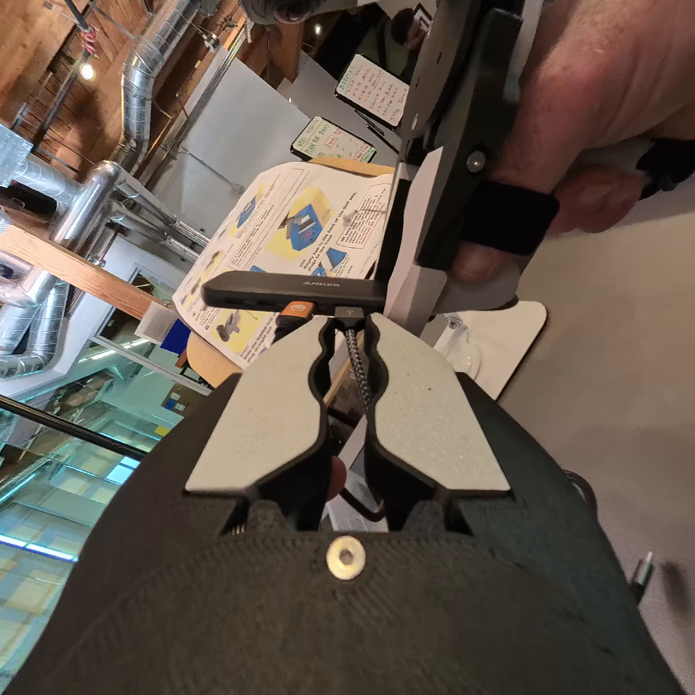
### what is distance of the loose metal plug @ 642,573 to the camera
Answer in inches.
~7in.

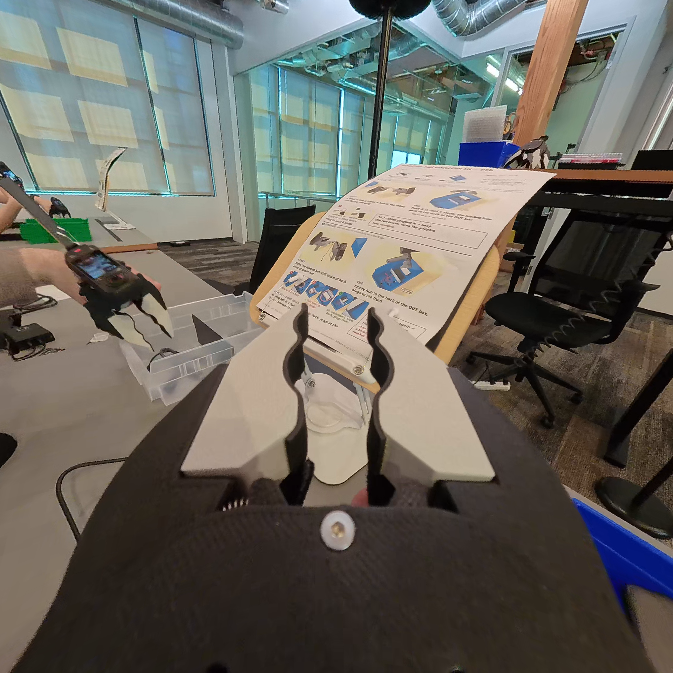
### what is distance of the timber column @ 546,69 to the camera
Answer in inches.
~71in.

